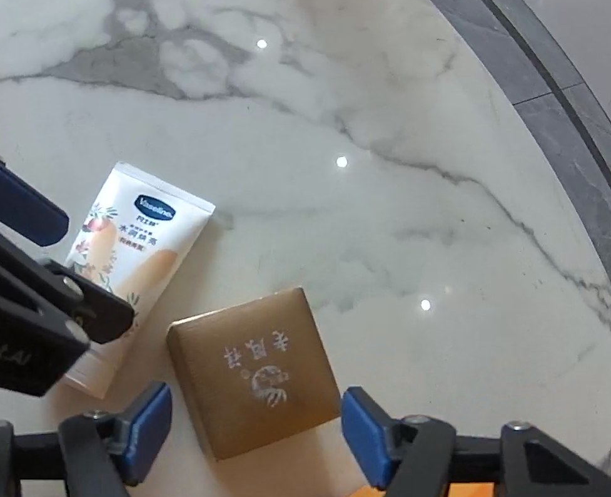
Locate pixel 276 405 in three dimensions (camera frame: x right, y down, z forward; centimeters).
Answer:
(-1.1, 6.1, 17.6)

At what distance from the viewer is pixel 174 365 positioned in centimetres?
20.1

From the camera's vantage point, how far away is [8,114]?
221 millimetres

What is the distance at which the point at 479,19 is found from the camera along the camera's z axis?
112.5 cm

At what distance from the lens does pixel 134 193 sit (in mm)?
223

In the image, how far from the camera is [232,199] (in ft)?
0.815

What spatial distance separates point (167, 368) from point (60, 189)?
0.107 metres

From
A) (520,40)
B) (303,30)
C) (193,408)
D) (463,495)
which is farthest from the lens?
(520,40)

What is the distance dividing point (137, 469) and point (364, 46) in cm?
31.9

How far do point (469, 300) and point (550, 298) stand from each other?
81mm

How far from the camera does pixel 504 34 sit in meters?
1.144

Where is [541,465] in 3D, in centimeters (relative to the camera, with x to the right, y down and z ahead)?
(4.5, 3.9, 7.3)

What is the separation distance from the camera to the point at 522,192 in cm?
33.2

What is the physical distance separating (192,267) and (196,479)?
0.104 meters

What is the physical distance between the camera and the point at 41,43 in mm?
242

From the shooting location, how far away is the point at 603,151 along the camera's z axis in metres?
1.136

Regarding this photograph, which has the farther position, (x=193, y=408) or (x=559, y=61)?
(x=559, y=61)

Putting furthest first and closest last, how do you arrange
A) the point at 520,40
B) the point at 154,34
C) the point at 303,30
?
the point at 520,40 → the point at 303,30 → the point at 154,34

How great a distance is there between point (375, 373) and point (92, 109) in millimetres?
214

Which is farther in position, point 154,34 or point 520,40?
point 520,40

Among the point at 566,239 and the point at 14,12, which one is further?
the point at 566,239

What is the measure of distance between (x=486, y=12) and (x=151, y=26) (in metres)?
1.207

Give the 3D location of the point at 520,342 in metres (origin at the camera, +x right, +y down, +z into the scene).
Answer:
(0.145, 0.060, 0.285)
